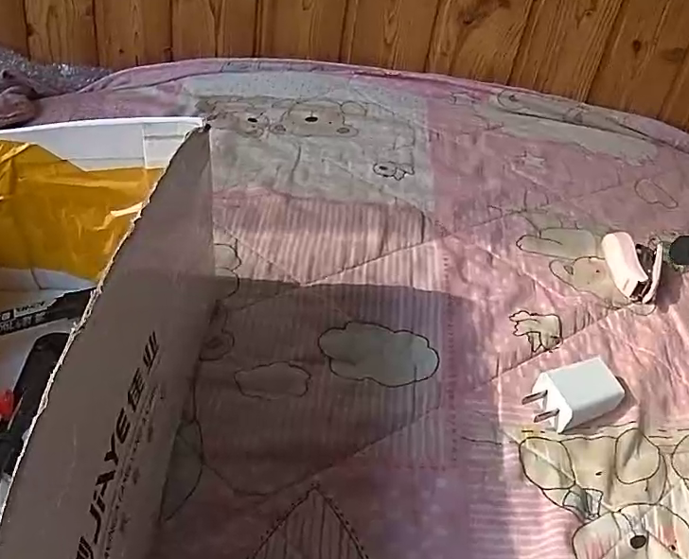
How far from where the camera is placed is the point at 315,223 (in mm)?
417

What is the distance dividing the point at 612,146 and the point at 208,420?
0.512m

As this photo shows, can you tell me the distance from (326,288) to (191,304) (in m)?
0.102

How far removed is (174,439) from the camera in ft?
0.916

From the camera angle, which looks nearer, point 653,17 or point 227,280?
point 227,280

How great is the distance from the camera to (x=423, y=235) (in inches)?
16.41

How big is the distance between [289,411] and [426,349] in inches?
3.53

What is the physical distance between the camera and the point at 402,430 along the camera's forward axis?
0.290 metres

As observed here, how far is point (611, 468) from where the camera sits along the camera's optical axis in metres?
0.276

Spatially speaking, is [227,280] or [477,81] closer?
[227,280]

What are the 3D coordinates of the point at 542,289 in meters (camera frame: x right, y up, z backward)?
(0.135, -0.004, -0.385)

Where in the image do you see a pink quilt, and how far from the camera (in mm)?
[410, 251], 399 mm

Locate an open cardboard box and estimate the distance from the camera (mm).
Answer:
(107, 459), 186 mm

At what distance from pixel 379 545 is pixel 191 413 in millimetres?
120

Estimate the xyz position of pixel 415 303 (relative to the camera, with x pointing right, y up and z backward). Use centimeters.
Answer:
(4.4, -1.5, -36.0)

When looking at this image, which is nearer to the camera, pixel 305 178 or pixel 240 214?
pixel 240 214

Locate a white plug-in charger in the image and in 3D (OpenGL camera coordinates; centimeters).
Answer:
(580,393), at (12.8, -5.9, -29.3)

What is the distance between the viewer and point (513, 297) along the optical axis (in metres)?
0.373

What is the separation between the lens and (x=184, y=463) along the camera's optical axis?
26.9 centimetres

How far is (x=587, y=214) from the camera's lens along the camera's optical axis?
1.531 ft
